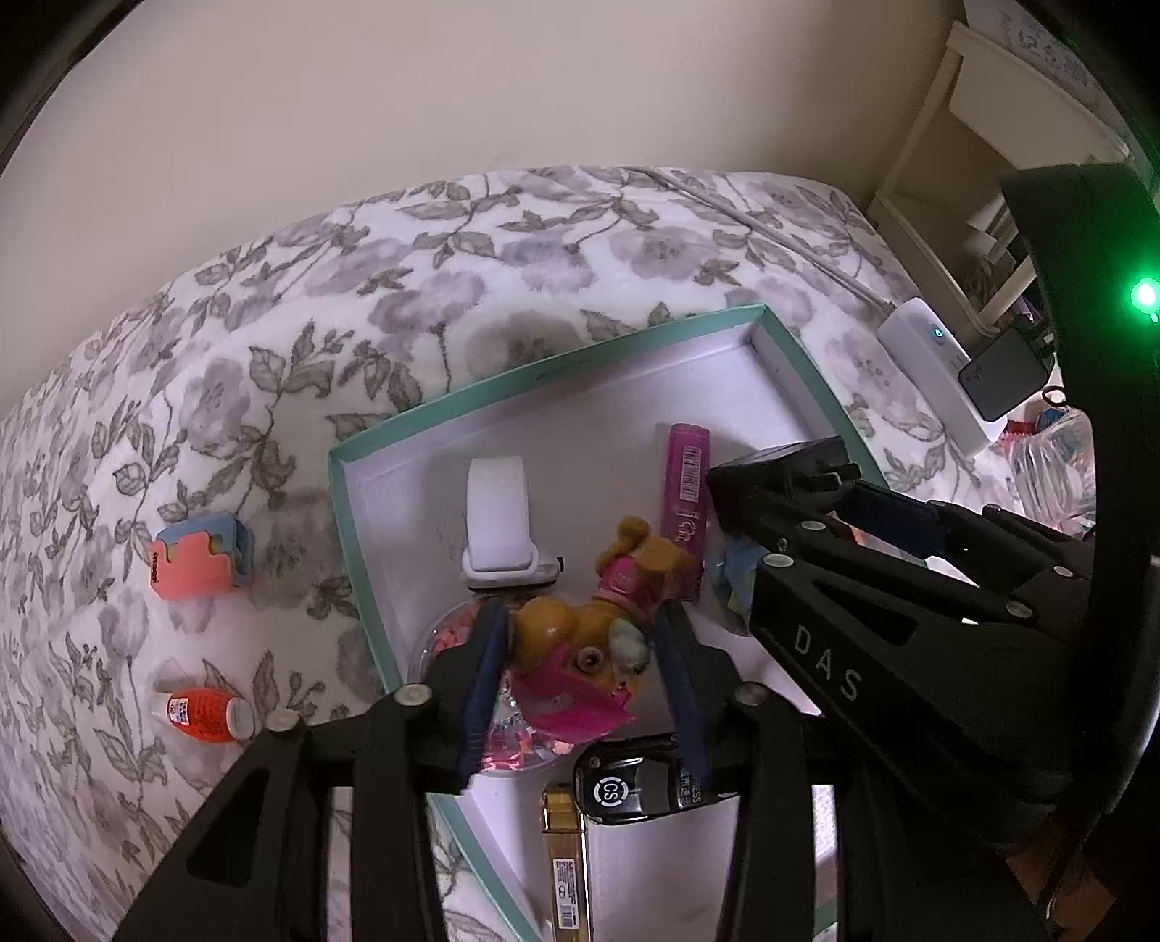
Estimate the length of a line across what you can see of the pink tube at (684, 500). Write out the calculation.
True size ≈ 2.0 cm
Edge pixels: (662, 499), (707, 502)
Apparent size = sqrt((707 - 662)^2 + (502 - 499)^2) = 45 px
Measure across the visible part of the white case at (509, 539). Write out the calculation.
True size ≈ 4.4 cm
Edge pixels: (504, 457), (512, 587)
Apparent size = sqrt((512 - 504)^2 + (587 - 457)^2) = 130 px
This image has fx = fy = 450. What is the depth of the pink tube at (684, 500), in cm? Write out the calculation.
Depth = focal length * true size / apparent size = 450 * 2.0 / 45 = 20.0 cm
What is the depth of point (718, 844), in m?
0.14
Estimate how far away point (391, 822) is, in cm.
4.4
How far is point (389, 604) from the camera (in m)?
0.17
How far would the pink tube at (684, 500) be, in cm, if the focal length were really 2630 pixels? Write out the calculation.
Depth = focal length * true size / apparent size = 2630 * 2.0 / 45 = 116.9 cm
